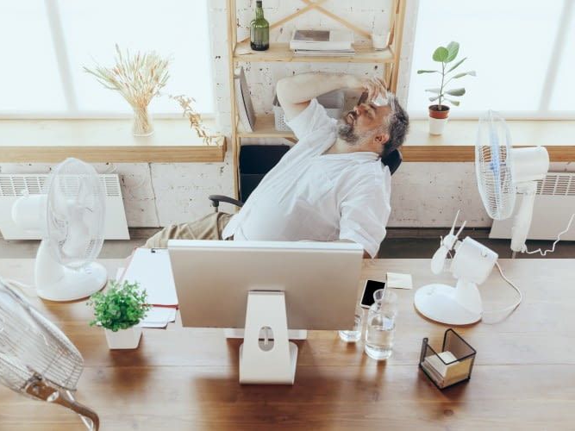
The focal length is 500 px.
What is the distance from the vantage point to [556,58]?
3.14 meters

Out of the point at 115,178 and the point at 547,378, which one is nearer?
the point at 547,378

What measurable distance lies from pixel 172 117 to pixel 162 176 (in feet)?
1.33

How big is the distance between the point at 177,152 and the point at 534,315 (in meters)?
2.09

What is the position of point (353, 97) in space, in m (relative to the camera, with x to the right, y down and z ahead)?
(0.38, -0.69, 2.96)

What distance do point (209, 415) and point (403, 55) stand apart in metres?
2.41

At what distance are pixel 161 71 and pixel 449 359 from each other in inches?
89.9

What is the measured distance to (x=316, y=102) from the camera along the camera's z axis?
2606 millimetres

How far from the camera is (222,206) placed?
130 inches

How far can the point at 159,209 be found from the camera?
3.35 m

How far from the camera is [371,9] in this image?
2.83m

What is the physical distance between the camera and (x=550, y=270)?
6.20 ft

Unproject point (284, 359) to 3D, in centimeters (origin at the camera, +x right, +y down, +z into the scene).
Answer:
(-1, 40, 138)

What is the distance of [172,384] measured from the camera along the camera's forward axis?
1389 millimetres

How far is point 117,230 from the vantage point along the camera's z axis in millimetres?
3272

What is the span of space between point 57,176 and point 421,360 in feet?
3.86

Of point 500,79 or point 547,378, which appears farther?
point 500,79

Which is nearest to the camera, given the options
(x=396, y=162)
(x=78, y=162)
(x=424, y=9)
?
(x=78, y=162)

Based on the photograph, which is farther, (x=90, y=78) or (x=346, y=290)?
(x=90, y=78)

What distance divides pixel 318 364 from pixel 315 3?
6.73 ft

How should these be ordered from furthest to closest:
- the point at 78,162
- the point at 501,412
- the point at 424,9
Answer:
the point at 424,9, the point at 78,162, the point at 501,412

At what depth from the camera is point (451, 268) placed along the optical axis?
1.66 meters

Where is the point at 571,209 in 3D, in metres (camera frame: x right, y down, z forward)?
(1.82, -0.04, 3.23)
